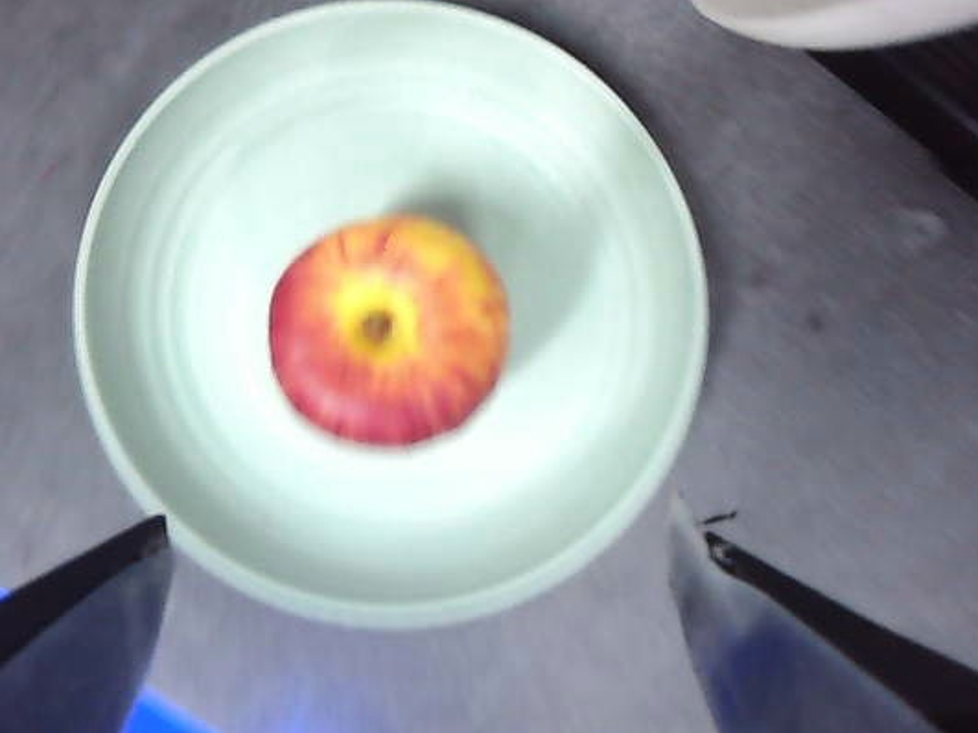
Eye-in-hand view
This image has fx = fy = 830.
Which of the two, the green plate at pixel (358, 109) or the apple, is wider in reality? Format: JSON
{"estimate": "green plate"}

When the green plate at pixel (358, 109) is moved to the apple, is the motion up or down in the image? Format: JSON
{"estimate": "down"}

